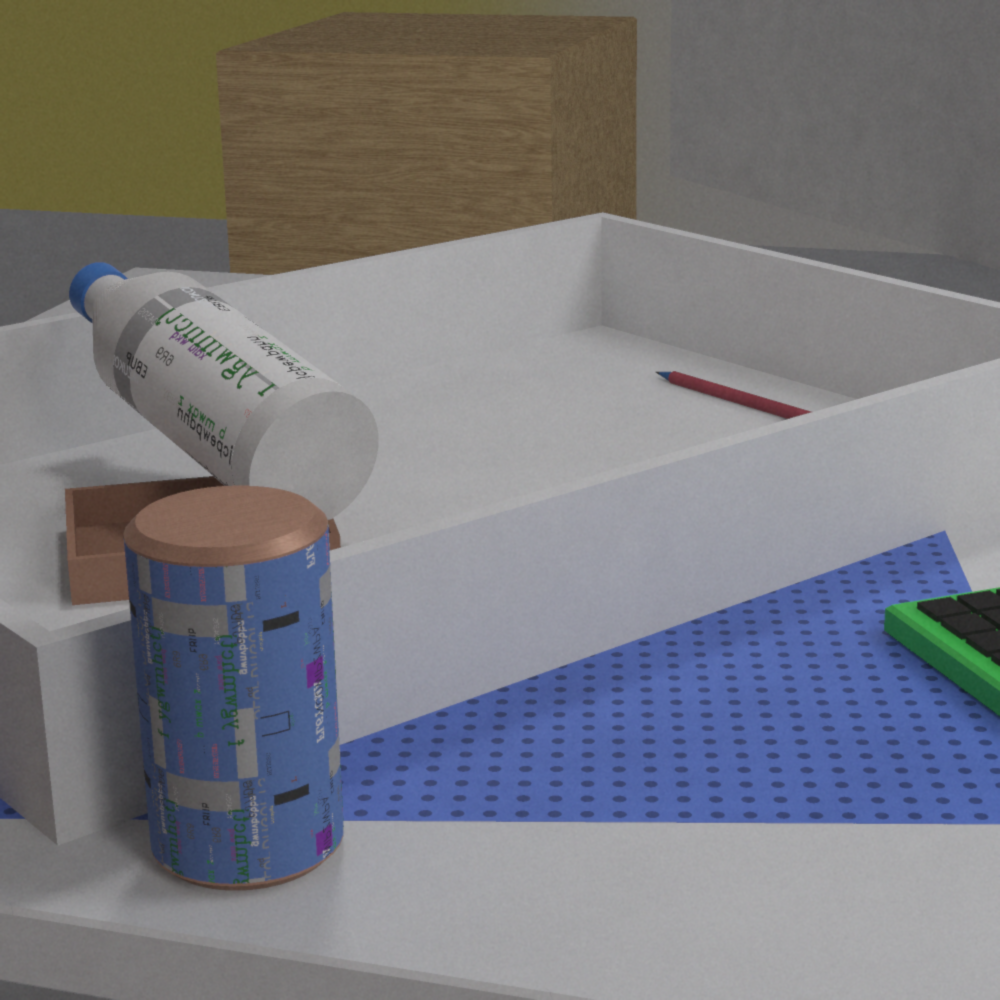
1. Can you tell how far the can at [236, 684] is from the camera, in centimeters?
65 centimeters
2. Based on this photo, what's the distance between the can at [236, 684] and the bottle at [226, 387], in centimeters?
30 centimeters
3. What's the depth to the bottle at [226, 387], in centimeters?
92 centimeters
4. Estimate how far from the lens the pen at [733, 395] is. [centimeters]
117 centimeters
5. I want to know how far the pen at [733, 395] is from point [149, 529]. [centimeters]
57 centimeters
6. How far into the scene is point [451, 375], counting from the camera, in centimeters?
124 centimeters
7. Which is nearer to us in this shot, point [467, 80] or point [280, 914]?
Point [280, 914]
